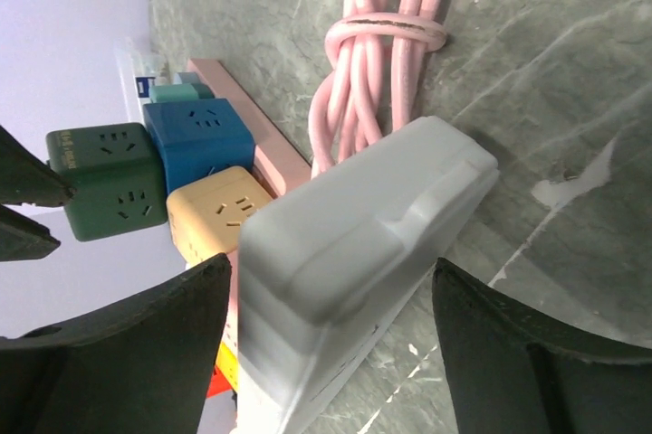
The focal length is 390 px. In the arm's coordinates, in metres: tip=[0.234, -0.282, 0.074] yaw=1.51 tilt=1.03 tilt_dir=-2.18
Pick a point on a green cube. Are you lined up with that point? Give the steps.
Green cube: at (104, 157)
Spot straight below the gripper: (447, 225)
Error right in the image ≈ -0.165 m
Error up in the image ≈ 0.014 m
Image right, in the arm's axes = (cos(yaw), sin(yaw)) = (cos(1.51), sin(1.51)) = (0.061, 0.998)
Image up, in the arm's axes = (-sin(yaw), cos(yaw)) = (-0.998, 0.061)
Move = error right × image right + error up × image up = -0.165 × (0.061, 0.998) + 0.014 × (-0.998, 0.061) = (-0.024, -0.164) m
Target = tip + move = (0.234, -0.282) + (-0.024, -0.164) = (0.210, -0.446) m
Length of the move = √((-0.024)² + (-0.164)²) = 0.166 m
Lined up (within 0.02 m)? 0.166 ≥ 0.02, so no
